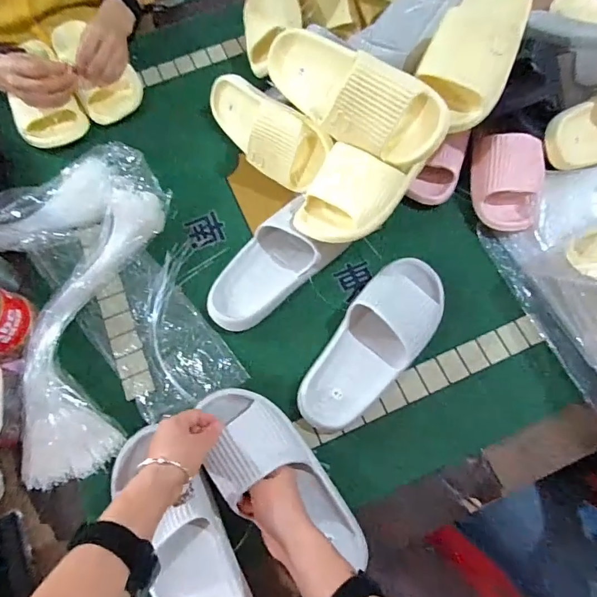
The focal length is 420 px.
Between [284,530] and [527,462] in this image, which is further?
[527,462]

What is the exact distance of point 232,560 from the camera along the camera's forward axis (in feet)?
1.53

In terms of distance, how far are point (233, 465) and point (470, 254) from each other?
43.1 cm

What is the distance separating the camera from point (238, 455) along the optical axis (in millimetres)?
464

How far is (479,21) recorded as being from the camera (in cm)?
51.1

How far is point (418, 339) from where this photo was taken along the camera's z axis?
0.54 m

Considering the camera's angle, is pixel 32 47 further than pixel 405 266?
Yes

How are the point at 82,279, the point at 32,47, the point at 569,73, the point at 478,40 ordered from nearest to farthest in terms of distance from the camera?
the point at 478,40 < the point at 82,279 < the point at 569,73 < the point at 32,47

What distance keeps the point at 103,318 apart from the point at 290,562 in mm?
398

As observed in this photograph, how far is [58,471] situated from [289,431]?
0.28 m

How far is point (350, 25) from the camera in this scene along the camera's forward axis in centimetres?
72.0

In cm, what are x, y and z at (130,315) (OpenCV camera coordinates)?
(-23.9, 2.4, 59.7)

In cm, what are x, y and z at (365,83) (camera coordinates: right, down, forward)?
(7.9, -25.4, 49.5)

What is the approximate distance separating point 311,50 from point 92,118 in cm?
38.7

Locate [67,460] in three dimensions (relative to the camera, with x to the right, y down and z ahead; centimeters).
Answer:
(-27.9, 19.5, 50.5)

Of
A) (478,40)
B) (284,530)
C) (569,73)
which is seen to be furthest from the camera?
(569,73)

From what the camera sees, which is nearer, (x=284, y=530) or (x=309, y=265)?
(x=284, y=530)

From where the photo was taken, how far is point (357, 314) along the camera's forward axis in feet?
1.89

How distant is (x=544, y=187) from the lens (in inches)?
23.87

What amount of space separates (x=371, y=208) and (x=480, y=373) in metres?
0.26

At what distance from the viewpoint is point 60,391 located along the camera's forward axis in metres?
0.52

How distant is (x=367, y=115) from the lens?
1.675 feet
